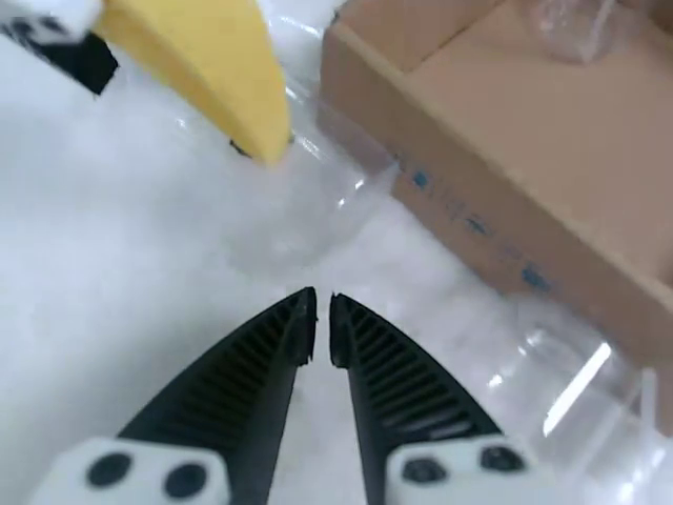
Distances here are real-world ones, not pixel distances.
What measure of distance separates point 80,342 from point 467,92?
178 millimetres

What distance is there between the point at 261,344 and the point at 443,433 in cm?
4.8

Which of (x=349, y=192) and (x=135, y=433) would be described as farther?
(x=349, y=192)

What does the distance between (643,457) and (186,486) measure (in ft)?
0.477

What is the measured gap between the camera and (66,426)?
14.0 centimetres

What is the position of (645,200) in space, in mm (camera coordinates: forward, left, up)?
(193, -122, 21)

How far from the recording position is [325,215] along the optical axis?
17.3 centimetres

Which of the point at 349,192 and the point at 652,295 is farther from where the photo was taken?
the point at 349,192

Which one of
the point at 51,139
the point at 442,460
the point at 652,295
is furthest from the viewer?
the point at 51,139

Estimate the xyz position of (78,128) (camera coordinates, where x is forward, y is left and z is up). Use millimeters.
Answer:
(178, 100, 46)

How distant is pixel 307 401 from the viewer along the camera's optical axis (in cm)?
14.7

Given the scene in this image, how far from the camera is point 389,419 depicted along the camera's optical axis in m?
0.090

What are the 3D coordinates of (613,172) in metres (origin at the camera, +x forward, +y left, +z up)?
(0.197, -0.111, 0.033)

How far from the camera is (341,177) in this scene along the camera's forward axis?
0.589 feet

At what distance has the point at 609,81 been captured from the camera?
215 millimetres

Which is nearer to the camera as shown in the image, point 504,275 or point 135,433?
point 135,433

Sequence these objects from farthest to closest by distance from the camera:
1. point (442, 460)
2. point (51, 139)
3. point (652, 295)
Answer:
point (51, 139)
point (652, 295)
point (442, 460)

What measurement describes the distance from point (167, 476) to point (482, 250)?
0.123 meters

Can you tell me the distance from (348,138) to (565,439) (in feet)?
0.414

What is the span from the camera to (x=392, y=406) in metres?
0.094

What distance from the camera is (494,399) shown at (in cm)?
15.4

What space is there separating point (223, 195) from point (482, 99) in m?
0.119

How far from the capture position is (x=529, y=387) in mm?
156
